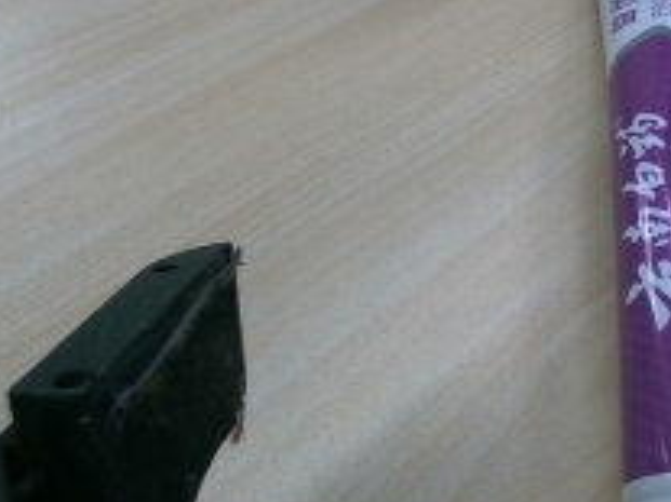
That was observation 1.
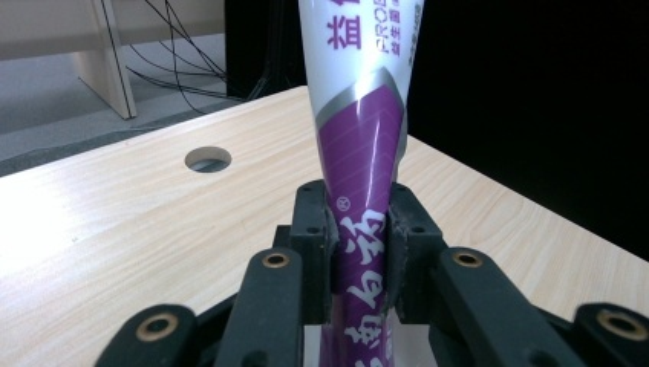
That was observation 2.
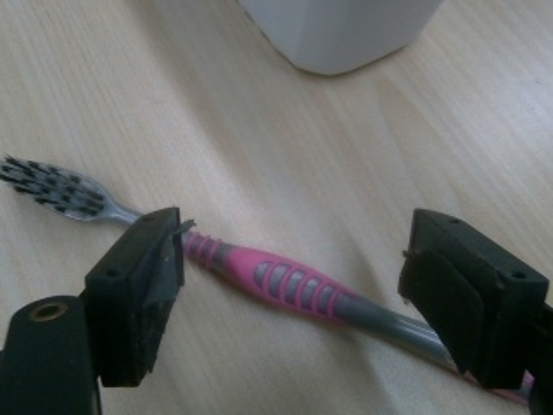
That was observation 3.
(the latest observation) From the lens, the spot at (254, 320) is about 108mm away.
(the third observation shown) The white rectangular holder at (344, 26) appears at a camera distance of 120mm.
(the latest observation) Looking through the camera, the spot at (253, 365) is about 104mm away.
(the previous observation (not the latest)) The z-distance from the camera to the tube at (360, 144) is 80mm.
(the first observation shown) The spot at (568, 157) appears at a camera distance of 174mm.
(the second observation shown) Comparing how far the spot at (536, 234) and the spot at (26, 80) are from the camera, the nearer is the spot at (536, 234).
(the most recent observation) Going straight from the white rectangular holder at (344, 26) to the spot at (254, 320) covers 95mm.
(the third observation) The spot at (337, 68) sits 139mm from the camera.
